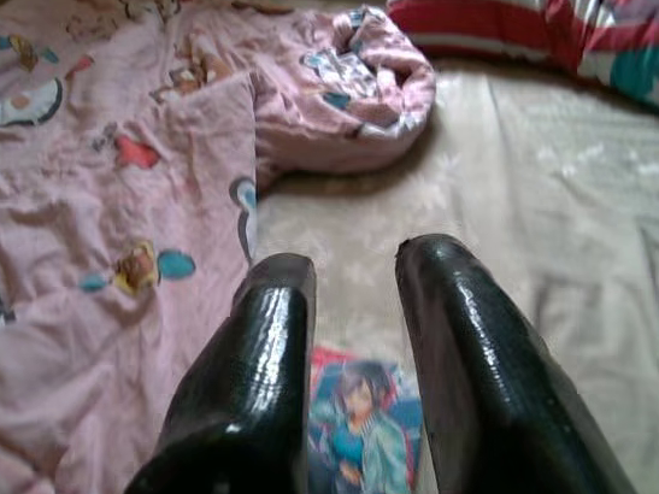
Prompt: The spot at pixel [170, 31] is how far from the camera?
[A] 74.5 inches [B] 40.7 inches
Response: B

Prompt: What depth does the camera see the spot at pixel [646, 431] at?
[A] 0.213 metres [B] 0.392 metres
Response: B

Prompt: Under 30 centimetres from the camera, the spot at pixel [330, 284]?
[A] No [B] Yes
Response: A

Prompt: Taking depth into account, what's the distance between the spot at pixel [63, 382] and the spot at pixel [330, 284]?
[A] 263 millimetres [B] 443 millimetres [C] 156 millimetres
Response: A

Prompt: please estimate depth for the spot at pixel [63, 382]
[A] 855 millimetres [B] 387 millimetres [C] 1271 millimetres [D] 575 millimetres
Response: B

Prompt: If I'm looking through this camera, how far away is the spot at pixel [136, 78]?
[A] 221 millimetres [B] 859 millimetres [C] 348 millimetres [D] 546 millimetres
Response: B

